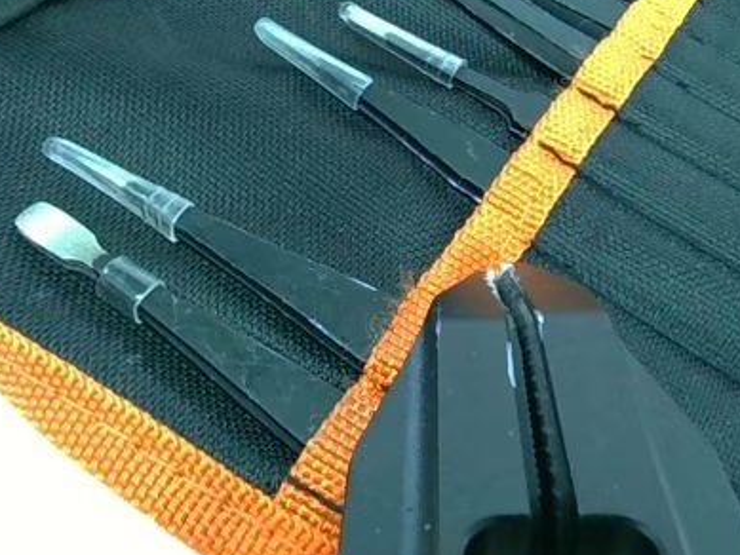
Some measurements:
Camera-to-spot at pixel (349,246) range?
A: 181 millimetres
B: 74 millimetres
C: 115 millimetres
C
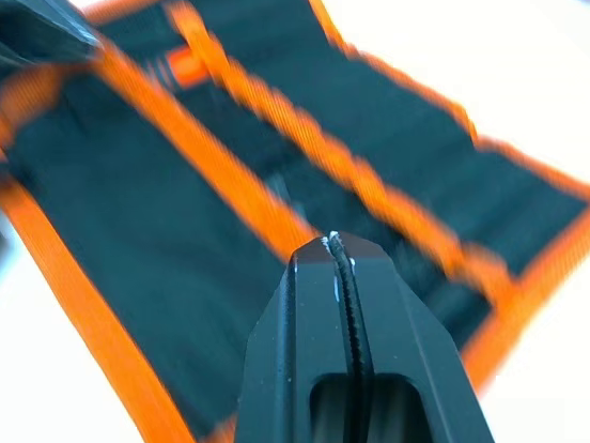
Camera-to-spot at pixel (146,400) range?
A: 160 millimetres
B: 107 millimetres
B
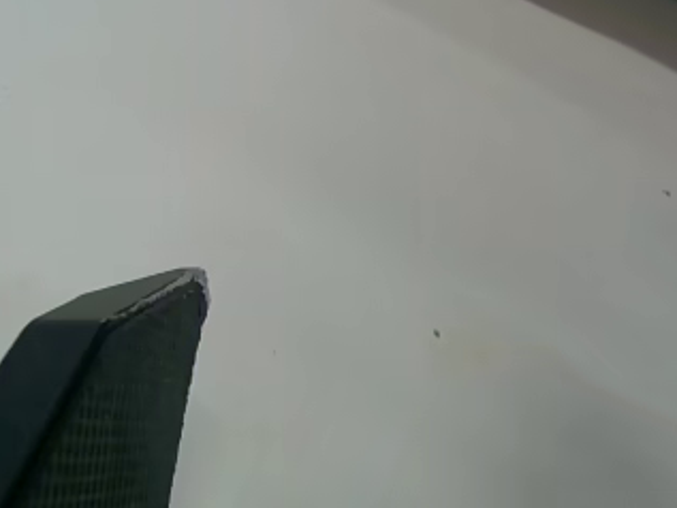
Camera-to-spot at pixel (658,52) range?
A: 284 millimetres
B: 174 millimetres
B
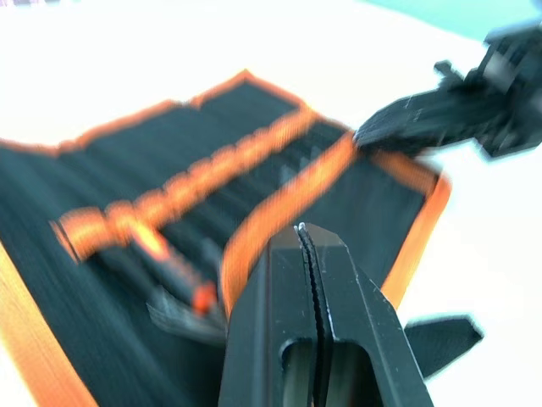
Camera-to-spot at pixel (523,139) range?
A: 820 millimetres
B: 170 millimetres
C: 1800 millimetres
D: 374 millimetres
B
